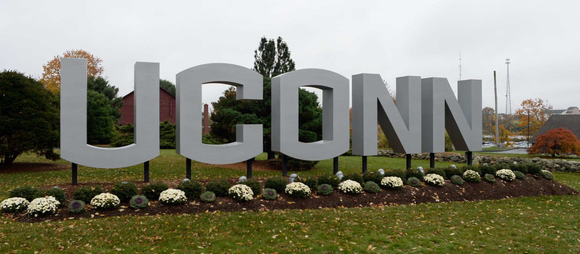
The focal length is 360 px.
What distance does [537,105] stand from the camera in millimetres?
41099

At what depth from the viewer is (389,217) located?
25.6ft

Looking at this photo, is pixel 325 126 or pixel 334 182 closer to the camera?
pixel 334 182

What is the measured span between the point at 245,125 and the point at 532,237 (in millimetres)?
7336

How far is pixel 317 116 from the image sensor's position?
15506mm

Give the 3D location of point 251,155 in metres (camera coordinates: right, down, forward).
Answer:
(-1.16, 0.86, 10.80)

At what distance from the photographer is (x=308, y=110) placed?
14902mm

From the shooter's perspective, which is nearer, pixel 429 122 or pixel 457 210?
pixel 457 210

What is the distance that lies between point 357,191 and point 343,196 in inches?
17.1

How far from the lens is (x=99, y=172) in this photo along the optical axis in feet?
46.1

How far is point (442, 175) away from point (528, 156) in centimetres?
1473

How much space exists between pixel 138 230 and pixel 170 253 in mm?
1272

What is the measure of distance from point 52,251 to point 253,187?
4.35 meters

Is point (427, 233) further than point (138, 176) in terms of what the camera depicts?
No

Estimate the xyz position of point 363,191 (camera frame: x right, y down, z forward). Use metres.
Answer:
(1.96, 1.72, 9.62)

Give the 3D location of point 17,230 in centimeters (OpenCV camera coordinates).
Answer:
(-472, 179, 620)

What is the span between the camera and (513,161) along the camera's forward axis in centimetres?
1849

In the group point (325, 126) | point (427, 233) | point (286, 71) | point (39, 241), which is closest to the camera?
point (39, 241)

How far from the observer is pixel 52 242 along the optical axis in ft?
18.6

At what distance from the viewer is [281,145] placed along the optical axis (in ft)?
35.3

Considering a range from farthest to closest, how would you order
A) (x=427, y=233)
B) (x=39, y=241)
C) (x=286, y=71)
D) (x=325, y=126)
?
(x=286, y=71)
(x=325, y=126)
(x=427, y=233)
(x=39, y=241)

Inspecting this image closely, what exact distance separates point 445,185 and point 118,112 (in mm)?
32206

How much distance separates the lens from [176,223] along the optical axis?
682cm
